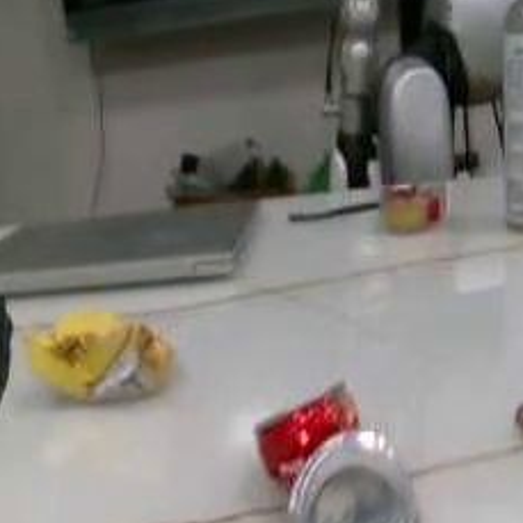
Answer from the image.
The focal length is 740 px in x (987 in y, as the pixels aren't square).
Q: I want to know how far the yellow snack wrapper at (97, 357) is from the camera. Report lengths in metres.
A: The camera is 0.518 m from the yellow snack wrapper at (97, 357).
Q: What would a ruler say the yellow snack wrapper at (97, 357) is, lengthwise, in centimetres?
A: Around 10.0 cm, longest side.
